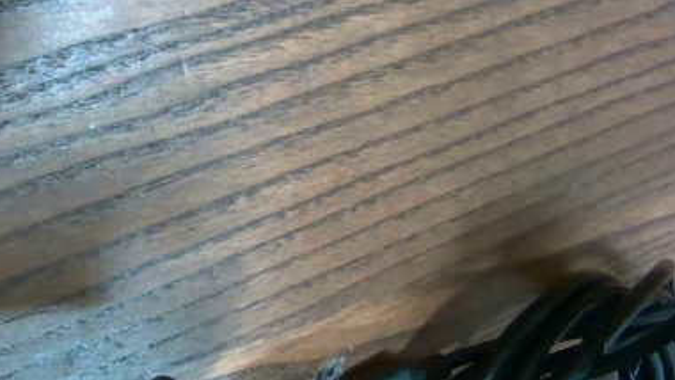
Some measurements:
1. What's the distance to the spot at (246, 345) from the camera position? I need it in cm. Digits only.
12.6
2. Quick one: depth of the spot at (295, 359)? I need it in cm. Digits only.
13.6
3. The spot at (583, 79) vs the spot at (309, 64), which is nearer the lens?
spot at (309, 64)
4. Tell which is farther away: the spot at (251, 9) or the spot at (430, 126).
spot at (430, 126)
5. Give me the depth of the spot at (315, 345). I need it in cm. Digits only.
13.8
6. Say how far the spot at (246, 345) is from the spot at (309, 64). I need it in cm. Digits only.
6.2
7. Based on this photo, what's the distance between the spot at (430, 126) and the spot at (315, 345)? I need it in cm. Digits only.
5.8
